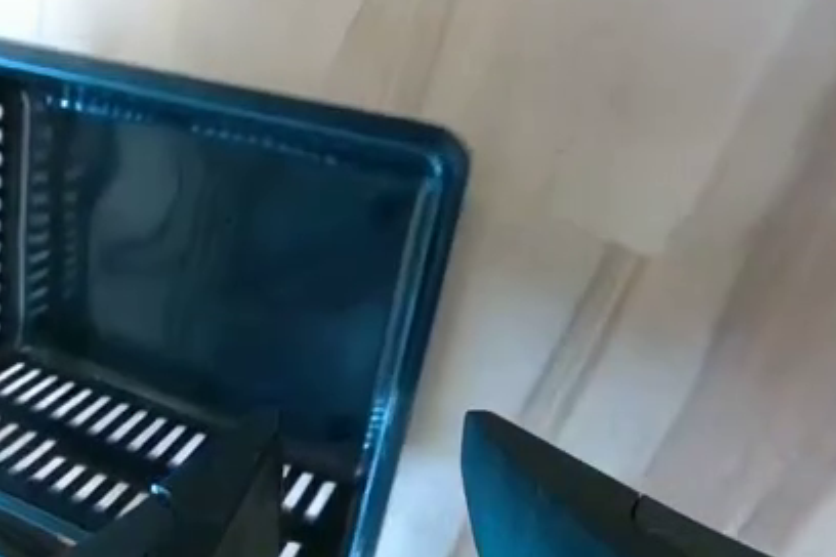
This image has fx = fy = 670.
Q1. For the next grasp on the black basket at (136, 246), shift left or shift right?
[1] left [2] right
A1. 1

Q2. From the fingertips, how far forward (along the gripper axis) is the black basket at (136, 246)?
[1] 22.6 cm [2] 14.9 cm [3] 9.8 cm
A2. 3

